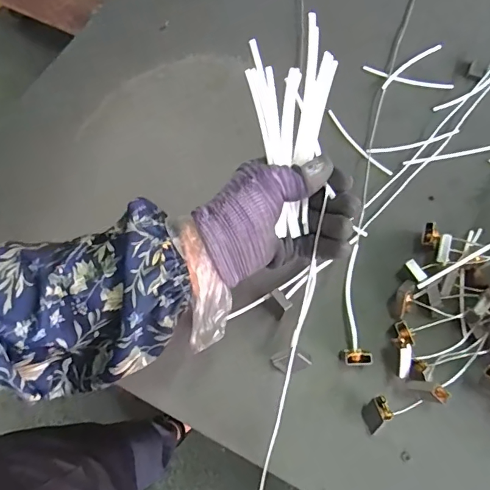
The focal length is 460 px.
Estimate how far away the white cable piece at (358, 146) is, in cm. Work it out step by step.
Edge pixels: (327, 112), (389, 175)
Real size ≈ 12.2 cm
Apparent size = √((389 - 327)² + (175 - 112)²) = 88 px
Depth = focal length × real size / apparent size = 460 × 12.2 / 88 = 63.8 cm
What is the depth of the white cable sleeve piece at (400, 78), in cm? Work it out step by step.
Edge pixels: (362, 69), (452, 88)
Real size ≈ 13.5 cm
Apparent size = √((452 - 362)² + (88 - 69)²) = 92 px
Depth = focal length × real size / apparent size = 460 × 13.5 / 92 = 67.5 cm
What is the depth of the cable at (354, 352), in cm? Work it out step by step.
Edge pixels: (354, 244), (368, 365)
Real size ≈ 13.7 cm
Apparent size = √((368 - 354)² + (365 - 244)²) = 122 px
Depth = focal length × real size / apparent size = 460 × 13.7 / 122 = 51.7 cm
